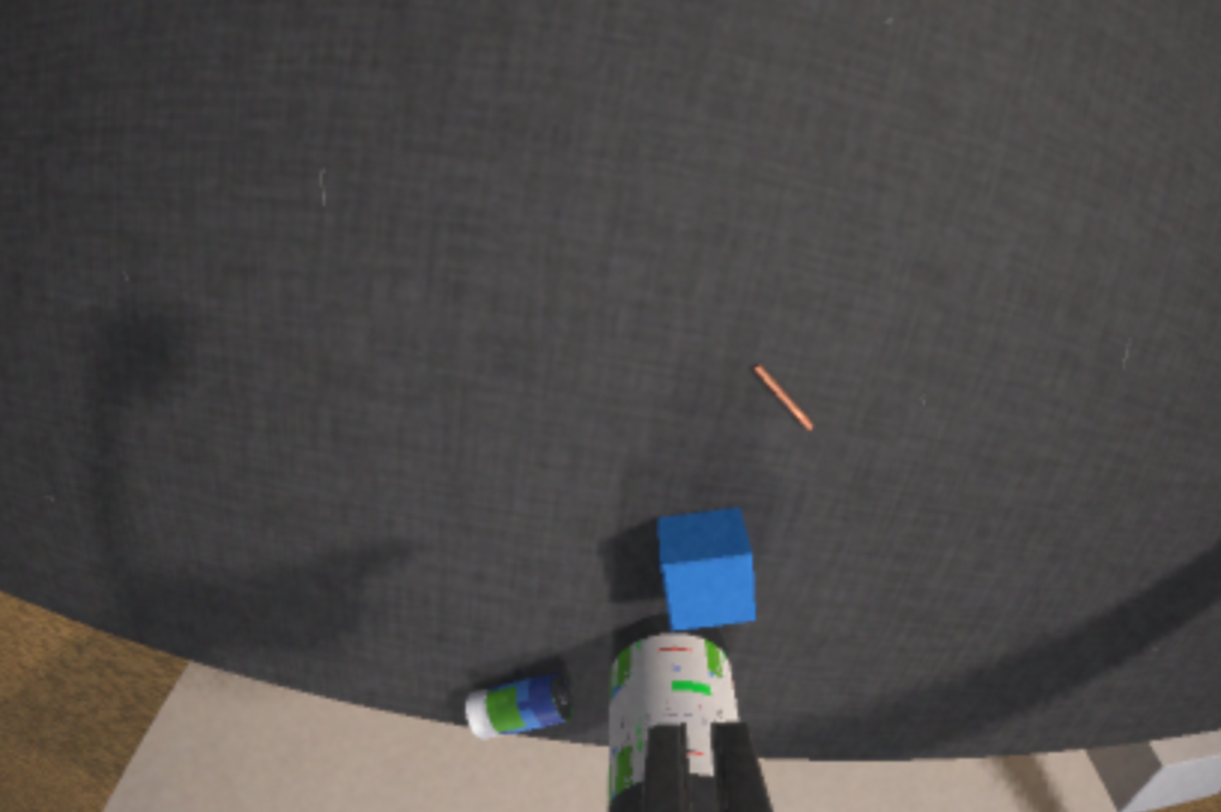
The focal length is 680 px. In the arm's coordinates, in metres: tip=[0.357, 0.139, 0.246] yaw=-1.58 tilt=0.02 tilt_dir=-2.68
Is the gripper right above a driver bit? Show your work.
Driver bit: pixel (783, 395)
Spot straight below the gripper: (666, 427)
Gap right in the image ≈ 0.047 m
Gap up in the image ≈ 0.013 m
Image right, in the arm's axes = (cos(yaw), sin(yaw)) = (cos(-1.58), sin(-1.58)) = (-0.009, -1.000)
Image up, in the arm's axes = (-sin(yaw), cos(yaw)) = (1.000, -0.009)
Move = gap right × image right + gap up × image up = 0.047 × (-0.009, -1.000) + 0.013 × (1.000, -0.009) = (0.013, -0.047) m
Goal = tip + move = (0.357, 0.139) + (0.013, -0.047) = (0.370, 0.092) m
Length of the move = √(0.013² + (-0.047)²) = 0.049 m
Lined up (within 0.02 m)? 0.049 ≥ 0.02, so no
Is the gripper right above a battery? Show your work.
Battery: pixel (520, 706)
Spot straight below the gripper: (666, 427)
Gap right in the image ≈ -0.074 m
Gap up in the image ≈ -0.142 m
Image right, in the arm's axes = (cos(yaw), sin(yaw)) = (cos(-1.58), sin(-1.58)) = (-0.009, -1.000)
Image up, in the arm's axes = (-sin(yaw), cos(yaw)) = (1.000, -0.009)
Move = gap right × image right + gap up × image up = -0.074 × (-0.009, -1.000) + (-0.142) × (1.000, -0.009) = (-0.141, 0.075) m
Goal = tip + move = (0.357, 0.139) + (-0.141, 0.075) = (0.216, 0.214) m
Length of the move = √((-0.141)² + 0.075²) = 0.160 m
Lined up (within 0.02 m)? 0.160 ≥ 0.02, so no
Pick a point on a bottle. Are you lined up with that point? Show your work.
Bottle: pixel (664, 694)
Spot straight below the gripper: (666, 427)
Gap right in the image ≈ -0.003 m
Gap up in the image ≈ -0.099 m
Image right, in the arm's axes = (cos(yaw), sin(yaw)) = (cos(-1.58), sin(-1.58)) = (-0.009, -1.000)
Image up, in the arm's axes = (-sin(yaw), cos(yaw)) = (1.000, -0.009)
Move = gap right × image right + gap up × image up = -0.003 × (-0.009, -1.000) + (-0.099) × (1.000, -0.009) = (-0.099, 0.004) m
Goal = tip + move = (0.357, 0.139) + (-0.099, 0.004) = (0.258, 0.143) m
Length of the move = √((-0.099)² + 0.004²) = 0.099 m
Lined up (within 0.02 m)? 0.099 ≥ 0.02, so no
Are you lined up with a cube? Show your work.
Cube: pixel (706, 568)
Spot straight below the gripper: (666, 427)
Gap right in the image ≈ 0.013 m
Gap up in the image ≈ -0.045 m
Image right, in the arm's axes = (cos(yaw), sin(yaw)) = (cos(-1.58), sin(-1.58)) = (-0.009, -1.000)
Image up, in the arm's axes = (-sin(yaw), cos(yaw)) = (1.000, -0.009)
Move = gap right × image right + gap up × image up = 0.013 × (-0.009, -1.000) + (-0.045) × (1.000, -0.009) = (-0.045, -0.013) m
Goal = tip + move = (0.357, 0.139) + (-0.045, -0.013) = (0.312, 0.126) m
Length of the move = √((-0.045)² + (-0.013)²) = 0.047 m
Lined up (within 0.02 m)? 0.047 ≥ 0.02, so no
